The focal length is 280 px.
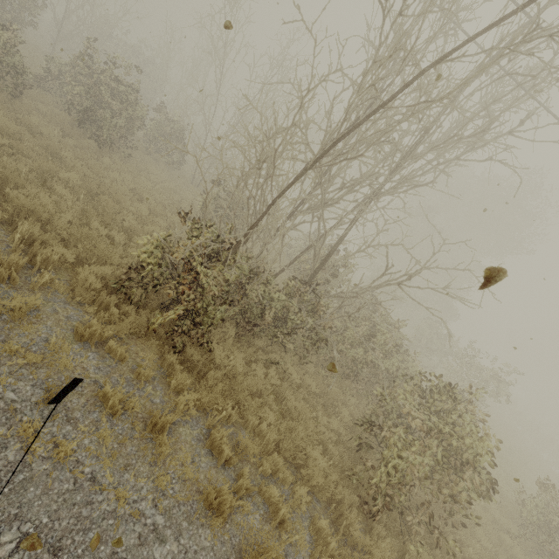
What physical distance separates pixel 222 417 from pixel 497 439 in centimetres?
576

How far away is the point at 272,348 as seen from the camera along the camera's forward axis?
8.61 m

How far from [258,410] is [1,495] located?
3.95m

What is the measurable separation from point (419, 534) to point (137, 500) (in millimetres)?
6672

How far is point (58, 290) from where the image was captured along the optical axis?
17.5ft

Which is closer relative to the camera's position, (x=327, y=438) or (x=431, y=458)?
(x=431, y=458)

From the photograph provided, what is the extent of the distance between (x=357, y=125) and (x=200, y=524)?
6.32 m

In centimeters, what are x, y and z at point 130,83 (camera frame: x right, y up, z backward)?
(-651, 857, -1222)

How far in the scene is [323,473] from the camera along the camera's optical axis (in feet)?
19.0

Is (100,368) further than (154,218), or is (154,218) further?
(154,218)

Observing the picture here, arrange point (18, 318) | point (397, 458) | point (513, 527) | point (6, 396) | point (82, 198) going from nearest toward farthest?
point (6, 396) → point (18, 318) → point (397, 458) → point (82, 198) → point (513, 527)

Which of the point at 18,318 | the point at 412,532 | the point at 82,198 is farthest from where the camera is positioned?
the point at 82,198

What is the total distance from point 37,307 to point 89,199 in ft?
18.2

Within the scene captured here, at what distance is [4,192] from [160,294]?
412cm

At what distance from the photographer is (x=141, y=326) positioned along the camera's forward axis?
5895mm

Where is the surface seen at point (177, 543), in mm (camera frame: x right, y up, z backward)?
(-1273, -3305, -3496)

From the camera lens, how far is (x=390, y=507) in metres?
6.12

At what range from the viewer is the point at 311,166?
5.00 meters

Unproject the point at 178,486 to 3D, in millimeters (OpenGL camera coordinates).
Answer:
(-1445, -2972, -4004)

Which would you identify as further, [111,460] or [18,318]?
[18,318]
